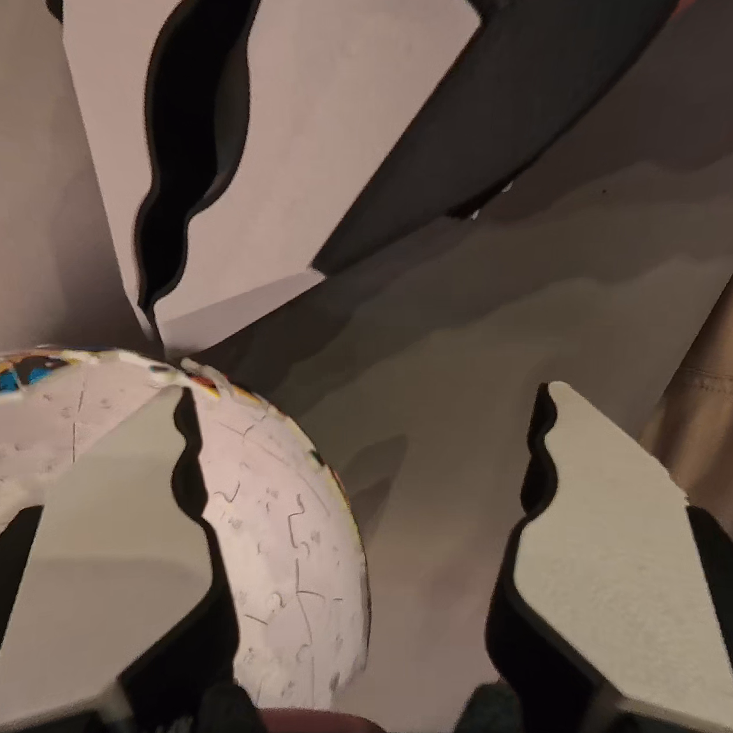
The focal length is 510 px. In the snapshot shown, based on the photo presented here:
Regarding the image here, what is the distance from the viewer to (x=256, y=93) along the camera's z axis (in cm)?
7.7

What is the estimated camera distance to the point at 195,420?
0.11m

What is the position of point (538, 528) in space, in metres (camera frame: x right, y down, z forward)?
(0.027, 0.026, 0.079)

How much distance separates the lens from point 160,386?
0.368 feet

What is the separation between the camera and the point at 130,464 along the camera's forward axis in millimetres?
93

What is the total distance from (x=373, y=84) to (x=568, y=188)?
0.459 ft

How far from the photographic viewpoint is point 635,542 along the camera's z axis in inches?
3.01

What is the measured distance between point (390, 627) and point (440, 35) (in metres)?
0.26

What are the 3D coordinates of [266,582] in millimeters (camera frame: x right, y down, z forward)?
(-25, 53, 119)

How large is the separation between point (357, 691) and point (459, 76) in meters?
0.29

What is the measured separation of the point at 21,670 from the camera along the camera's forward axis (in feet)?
0.19

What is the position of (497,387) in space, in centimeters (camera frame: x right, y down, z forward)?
(5.4, 1.1, 21.2)

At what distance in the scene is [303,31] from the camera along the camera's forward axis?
0.07 metres

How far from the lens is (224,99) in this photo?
105 mm

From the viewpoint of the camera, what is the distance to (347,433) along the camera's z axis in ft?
0.67
